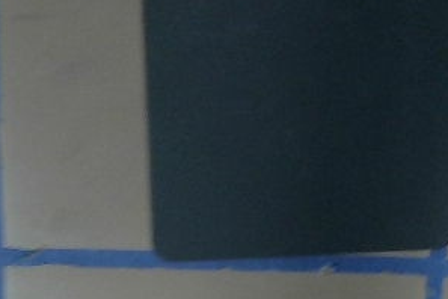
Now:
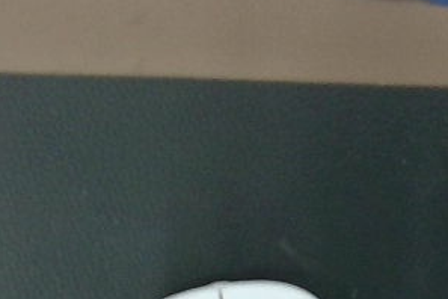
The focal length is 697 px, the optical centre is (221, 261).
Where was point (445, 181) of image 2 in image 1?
out of view
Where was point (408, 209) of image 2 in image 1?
out of view
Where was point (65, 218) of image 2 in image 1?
out of view
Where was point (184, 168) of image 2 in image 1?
out of view
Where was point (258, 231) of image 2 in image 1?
out of view
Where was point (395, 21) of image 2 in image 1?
out of view
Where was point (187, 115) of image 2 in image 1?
out of view
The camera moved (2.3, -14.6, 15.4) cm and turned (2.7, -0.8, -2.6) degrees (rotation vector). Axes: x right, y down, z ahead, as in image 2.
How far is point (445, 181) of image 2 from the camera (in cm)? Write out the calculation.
Match in image 1: out of view, so can't triangulate
Depth by eye ≈ 17.0 cm
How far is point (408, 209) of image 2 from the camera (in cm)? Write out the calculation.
Match in image 1: out of view, so can't triangulate
Depth by eye ≈ 17.0 cm
